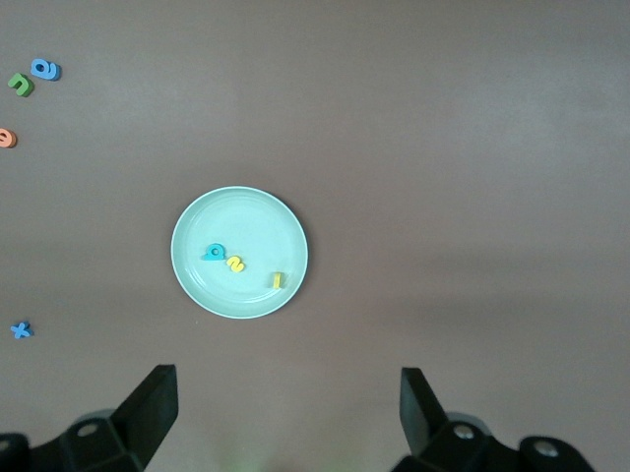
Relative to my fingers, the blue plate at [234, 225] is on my left.
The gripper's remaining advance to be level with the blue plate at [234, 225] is 40.8 cm.
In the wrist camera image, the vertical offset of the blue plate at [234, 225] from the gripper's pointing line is 3.1 cm up.
